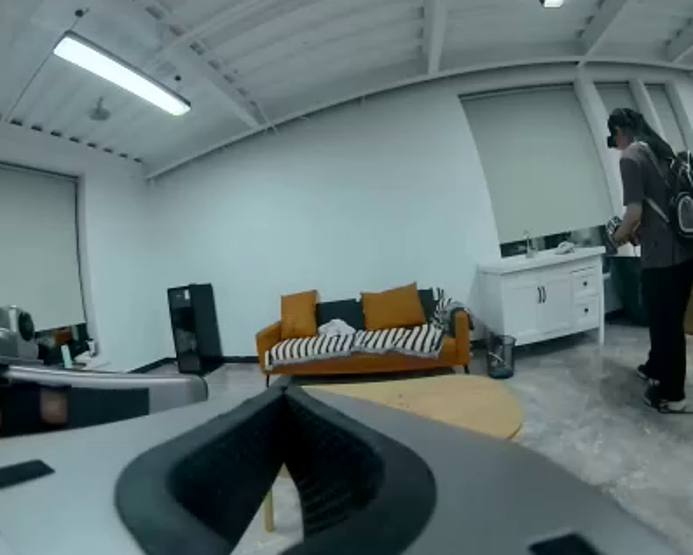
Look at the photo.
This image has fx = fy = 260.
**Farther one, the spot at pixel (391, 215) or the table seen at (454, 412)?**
spot at pixel (391, 215)

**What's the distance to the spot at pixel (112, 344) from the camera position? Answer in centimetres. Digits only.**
222

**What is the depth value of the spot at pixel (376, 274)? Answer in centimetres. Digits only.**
262

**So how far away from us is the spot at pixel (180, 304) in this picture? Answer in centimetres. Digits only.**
252

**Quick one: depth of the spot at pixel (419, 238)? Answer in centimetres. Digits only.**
254

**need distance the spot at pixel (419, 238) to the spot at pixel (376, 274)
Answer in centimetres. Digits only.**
55

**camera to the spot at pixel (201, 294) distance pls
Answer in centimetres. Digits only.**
267

